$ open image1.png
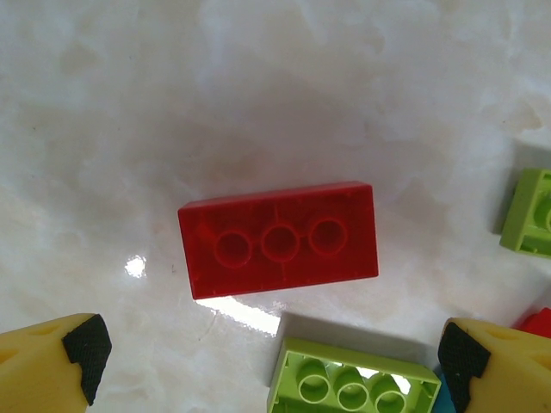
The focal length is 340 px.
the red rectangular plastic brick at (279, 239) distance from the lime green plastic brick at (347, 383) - 2.6 inches
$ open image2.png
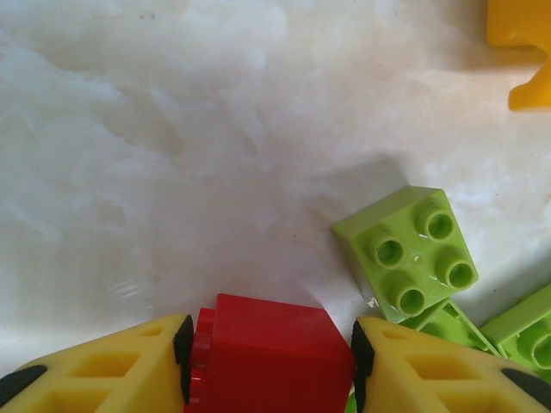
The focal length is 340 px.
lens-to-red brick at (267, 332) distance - 3.6 inches
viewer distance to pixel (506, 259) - 4.9 inches
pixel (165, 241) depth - 4.3 inches
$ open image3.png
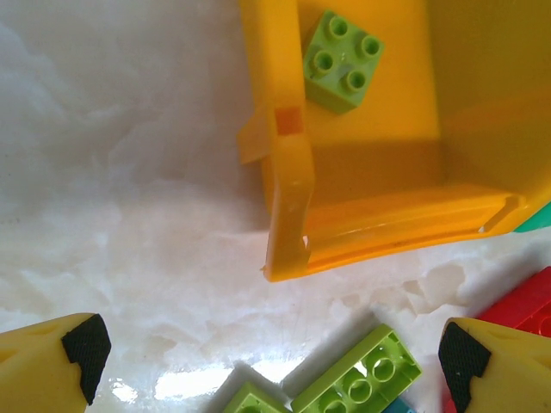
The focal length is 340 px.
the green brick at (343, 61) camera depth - 5.8 inches
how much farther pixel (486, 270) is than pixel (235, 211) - 1.3 inches
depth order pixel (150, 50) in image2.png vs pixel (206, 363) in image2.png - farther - Pixel (150, 50) in image2.png
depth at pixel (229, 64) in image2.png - 4.2 inches
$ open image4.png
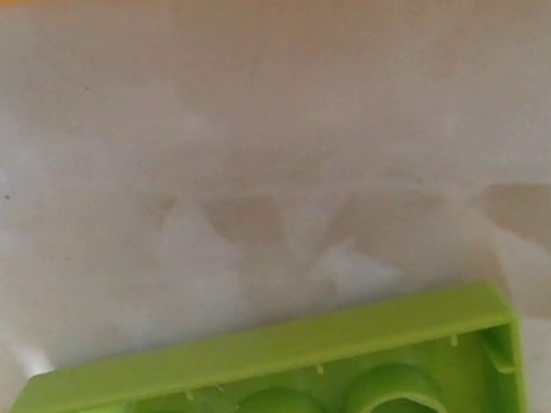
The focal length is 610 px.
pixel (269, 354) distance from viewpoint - 3.0 inches
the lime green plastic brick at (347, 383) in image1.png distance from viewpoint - 5.2 inches
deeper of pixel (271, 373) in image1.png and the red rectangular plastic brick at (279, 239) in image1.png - Pixel (271, 373) in image1.png
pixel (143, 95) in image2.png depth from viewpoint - 4.1 inches
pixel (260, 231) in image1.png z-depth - 4.5 inches
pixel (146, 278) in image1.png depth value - 5.4 inches
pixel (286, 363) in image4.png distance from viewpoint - 3.0 inches
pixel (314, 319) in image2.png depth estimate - 4.2 inches
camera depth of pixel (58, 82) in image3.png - 5.6 inches
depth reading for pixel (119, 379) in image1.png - 5.7 inches
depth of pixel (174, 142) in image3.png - 6.1 inches
